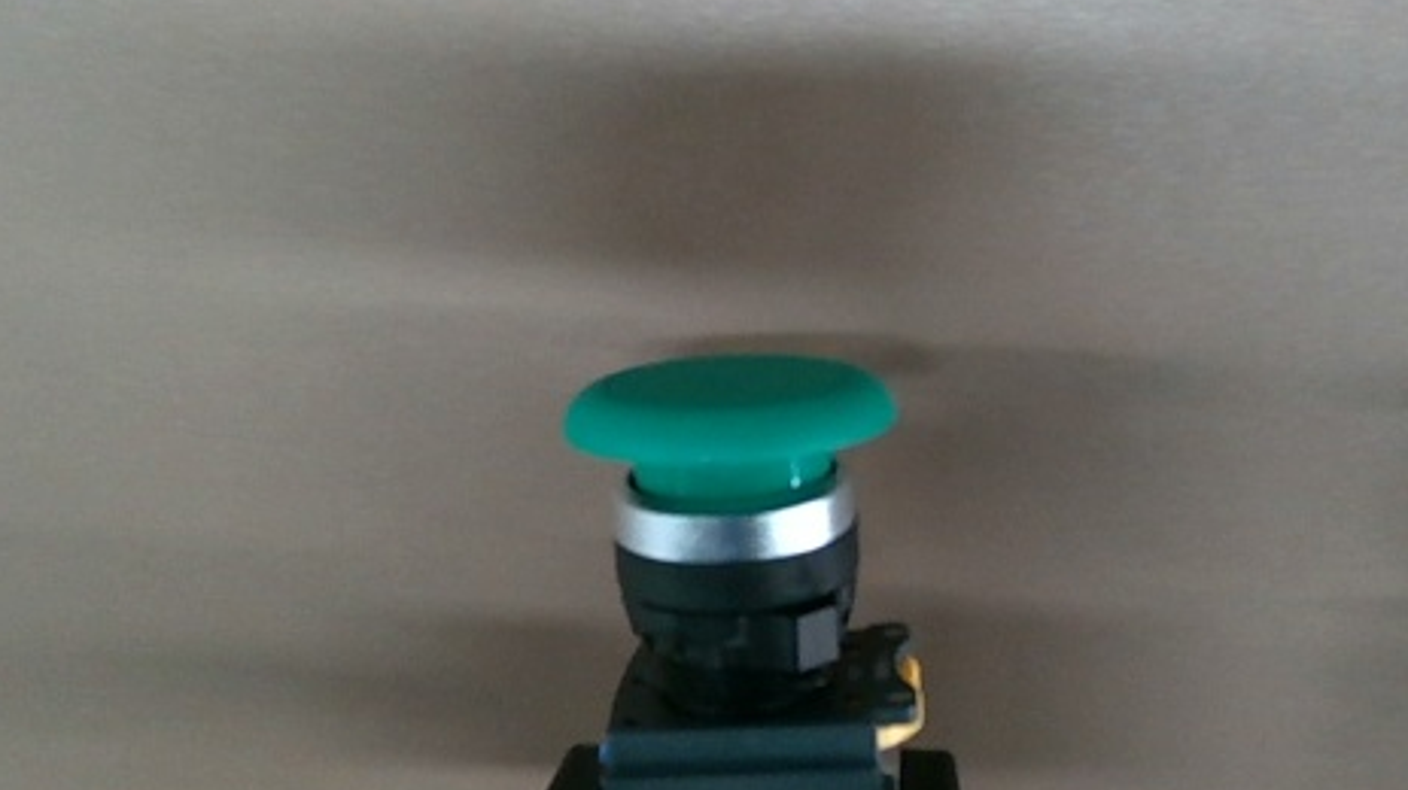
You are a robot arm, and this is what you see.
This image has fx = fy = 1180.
Okay, and how long is the green-capped button?
[A] 0.038m
[B] 0.020m
Answer:
[A] 0.038m
If I'm looking through this camera, how far away is the green-capped button?
[A] 0.094m
[B] 0.138m
Answer:
[B] 0.138m
